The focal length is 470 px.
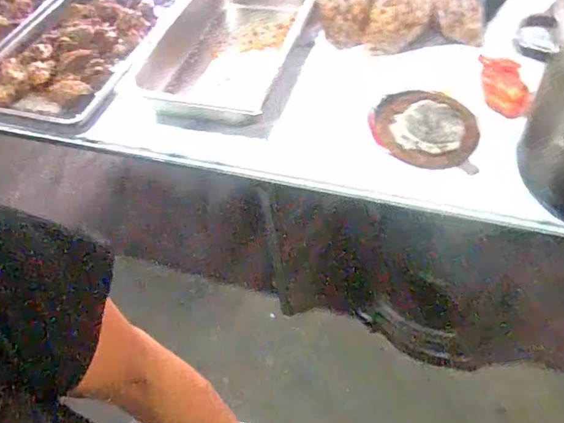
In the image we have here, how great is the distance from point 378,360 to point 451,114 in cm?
83.2

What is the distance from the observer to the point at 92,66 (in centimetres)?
107.9

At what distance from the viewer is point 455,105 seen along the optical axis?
90.8 centimetres

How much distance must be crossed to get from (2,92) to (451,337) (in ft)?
4.462

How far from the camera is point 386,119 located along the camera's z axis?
917 millimetres

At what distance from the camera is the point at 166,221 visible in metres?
1.448

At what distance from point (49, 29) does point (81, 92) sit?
0.996 feet

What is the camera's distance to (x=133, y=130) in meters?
1.023

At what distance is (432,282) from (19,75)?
1244 millimetres

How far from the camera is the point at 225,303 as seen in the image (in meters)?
1.525

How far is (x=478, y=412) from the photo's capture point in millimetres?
1377

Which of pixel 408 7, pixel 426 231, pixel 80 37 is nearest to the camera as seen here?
pixel 408 7

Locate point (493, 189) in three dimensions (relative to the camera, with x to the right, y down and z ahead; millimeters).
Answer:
(478, -54, 1103)

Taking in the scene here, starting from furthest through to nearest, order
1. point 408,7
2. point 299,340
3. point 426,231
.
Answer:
point 299,340
point 426,231
point 408,7

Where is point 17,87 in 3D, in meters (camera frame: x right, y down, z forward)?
(-0.654, -0.307, 1.096)

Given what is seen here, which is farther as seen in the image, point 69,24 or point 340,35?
point 69,24

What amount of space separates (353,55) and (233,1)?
361mm

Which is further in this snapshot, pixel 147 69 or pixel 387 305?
pixel 387 305

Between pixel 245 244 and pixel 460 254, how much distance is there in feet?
2.013

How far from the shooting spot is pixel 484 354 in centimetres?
137.9

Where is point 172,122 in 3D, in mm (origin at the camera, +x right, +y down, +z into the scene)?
(-237, -194, 984)

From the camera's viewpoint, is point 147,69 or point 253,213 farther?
point 253,213

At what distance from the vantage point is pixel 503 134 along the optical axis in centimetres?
105.5
